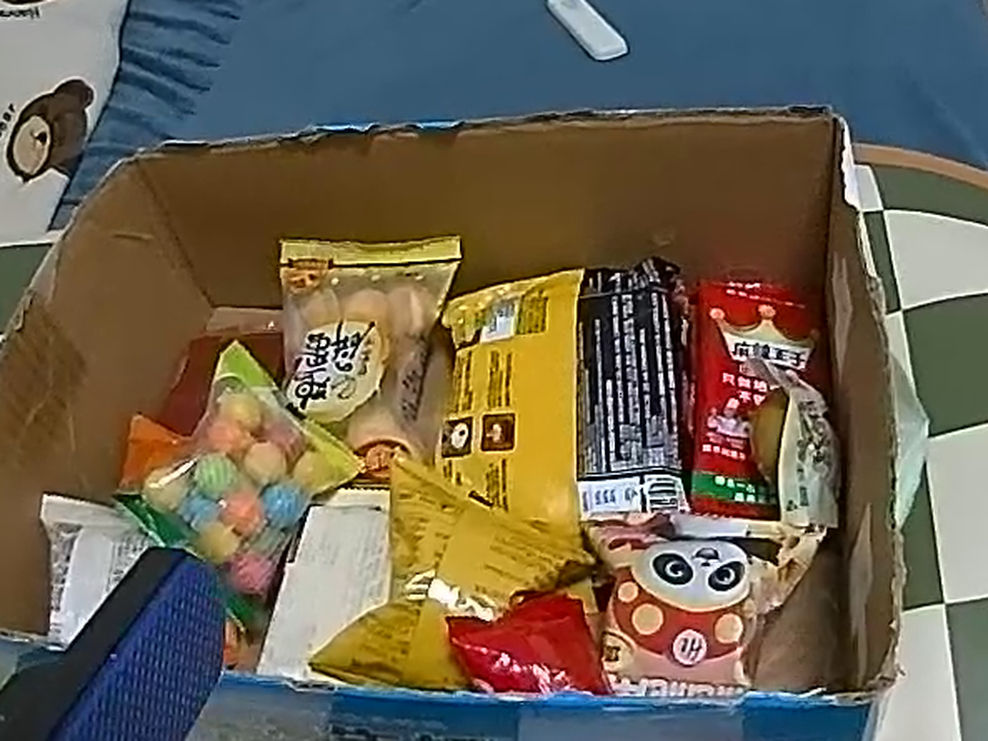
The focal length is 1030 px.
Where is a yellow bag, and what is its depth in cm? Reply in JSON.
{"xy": [508, 407], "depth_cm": 40.3}
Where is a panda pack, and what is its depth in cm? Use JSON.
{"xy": [683, 606], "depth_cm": 32.0}
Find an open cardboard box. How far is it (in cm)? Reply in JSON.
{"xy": [17, 398], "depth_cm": 36.3}
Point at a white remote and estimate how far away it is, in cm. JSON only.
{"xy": [587, 24], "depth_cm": 131.5}
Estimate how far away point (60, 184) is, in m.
1.15
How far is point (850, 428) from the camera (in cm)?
36.9
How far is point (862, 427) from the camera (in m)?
0.34
